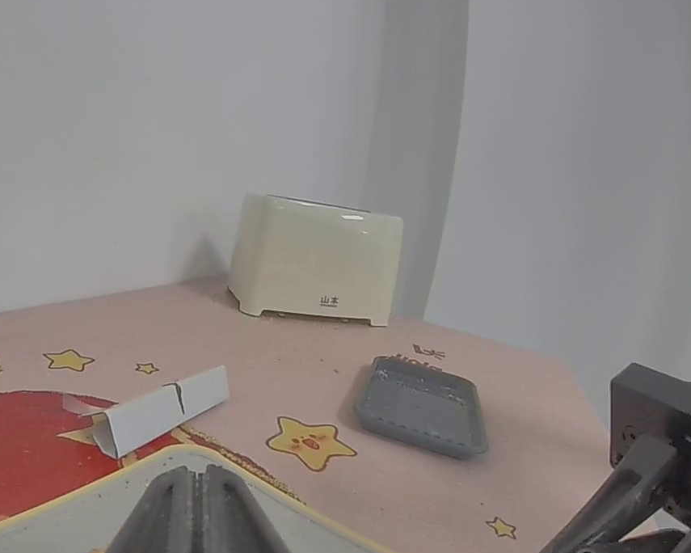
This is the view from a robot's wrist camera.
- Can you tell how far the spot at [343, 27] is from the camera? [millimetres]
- 1003 mm
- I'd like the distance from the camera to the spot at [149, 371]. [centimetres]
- 31.2 cm
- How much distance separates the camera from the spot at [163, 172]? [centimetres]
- 52.0 cm
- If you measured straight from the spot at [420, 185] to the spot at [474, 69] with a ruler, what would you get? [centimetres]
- 39.4 cm
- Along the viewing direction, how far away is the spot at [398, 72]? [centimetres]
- 135.8 cm
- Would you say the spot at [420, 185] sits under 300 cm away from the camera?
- yes
